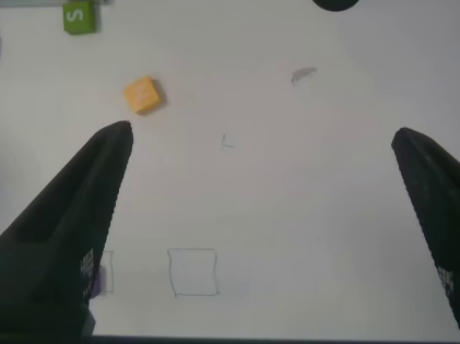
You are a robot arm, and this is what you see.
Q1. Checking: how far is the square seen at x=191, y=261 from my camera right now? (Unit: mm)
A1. 366 mm

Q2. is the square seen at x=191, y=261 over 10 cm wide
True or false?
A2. False

